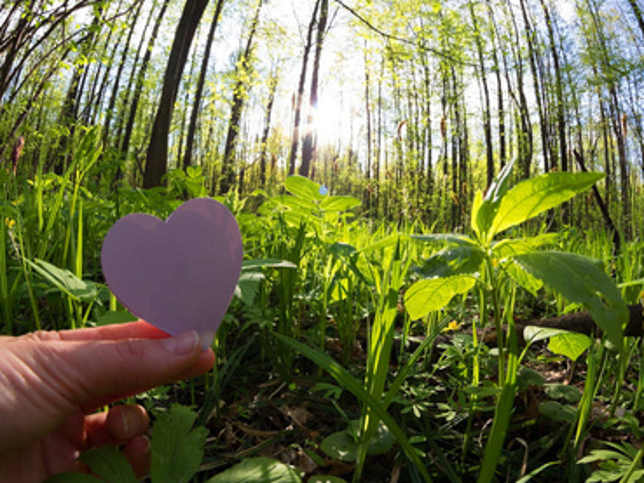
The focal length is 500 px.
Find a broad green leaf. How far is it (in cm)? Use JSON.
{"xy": [582, 286], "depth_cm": 34.8}
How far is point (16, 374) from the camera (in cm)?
36.6
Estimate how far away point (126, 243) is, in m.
0.412
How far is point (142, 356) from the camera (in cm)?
39.2
